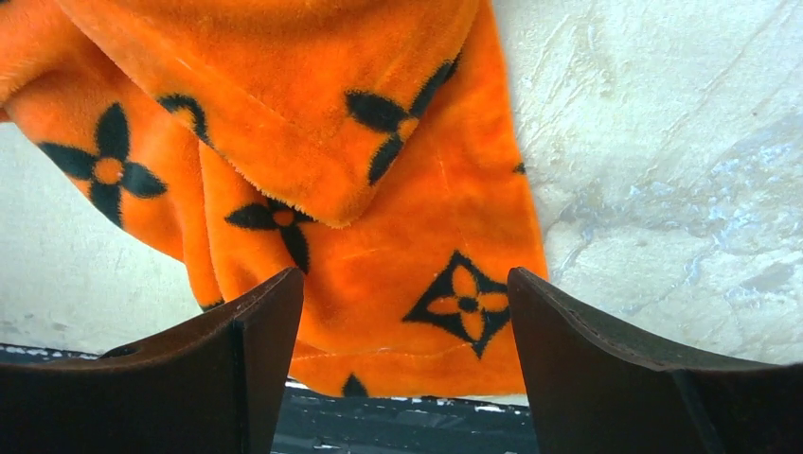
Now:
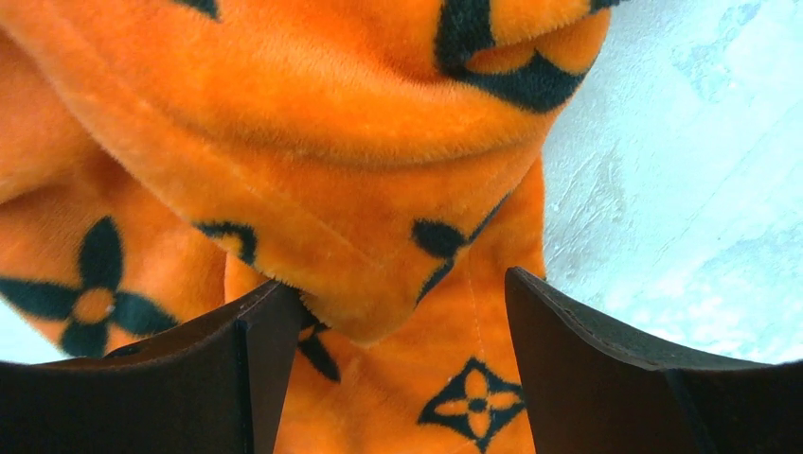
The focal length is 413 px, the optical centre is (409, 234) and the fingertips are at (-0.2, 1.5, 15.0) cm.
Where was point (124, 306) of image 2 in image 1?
[129, 173]
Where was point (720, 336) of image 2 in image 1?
[766, 240]
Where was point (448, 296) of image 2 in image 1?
[420, 183]
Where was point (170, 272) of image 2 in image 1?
[159, 146]
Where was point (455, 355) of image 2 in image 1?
[438, 247]
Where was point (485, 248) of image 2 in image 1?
[449, 133]
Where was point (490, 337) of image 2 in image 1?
[471, 229]
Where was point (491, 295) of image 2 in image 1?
[466, 184]
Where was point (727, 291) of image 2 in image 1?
[775, 181]
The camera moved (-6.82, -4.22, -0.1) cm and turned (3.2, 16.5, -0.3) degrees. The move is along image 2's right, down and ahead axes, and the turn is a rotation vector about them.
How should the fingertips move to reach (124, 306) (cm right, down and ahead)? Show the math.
Match in image 1: (129, 173)
Lens distortion: small
Corrected for the turn = (129, 173) rotated by (-3.2, -16.5, 0.3) degrees = (-90, 179)
Parallax in x = -90 - 124 = -214 px
Pixels from centre = -90 - 409 = -499 px
Depth = (focal length * move right - pixels from centre * move ahead) / parallax = (413 * (-6.82) - (-499) * (-0.1)) / (-214) = (-2816.66 - 49.9) / (-214) = -2866.56 / (-214) = 13.4 cm
Right of the camera: about -9.4 cm
Down from the camera: about 2.4 cm
Offset = (right, down, depth) - fingertips = (-9.4, 2.4, 13.4) - (-0.2, 1.5, 15.0) = (-9.2, 0.9, -1.6) cm
If I closed now, would that point be between the fingertips? no
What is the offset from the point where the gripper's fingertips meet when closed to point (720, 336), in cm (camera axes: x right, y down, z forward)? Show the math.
Match in image 1: (766, 240)
Lens distortion: small
Corrected for the turn = (766, 240) rotated by (-3.2, -16.5, 0.3) degrees = (596, 262)
Parallax in x = 596 - 720 = -124 px
Pixels from centre = 596 - 409 = 187 px
Depth = (focal length * move right - pixels from centre * move ahead) / parallax = (413 * (-6.82) - 187 * (-0.1)) / (-124) = (-2816.66 - (-18.7)) / (-124) = -2797.96 / (-124) = 22.6 cm
Right of the camera: about 17.3 cm
Down from the camera: about 5.7 cm
Offset = (right, down, depth) - fingertips = (17.3, 5.7, 22.6) - (-0.2, 1.5, 15.0) = (17.5, 4.2, 7.6) cm
If I closed now, would that point be between the fingertips? no
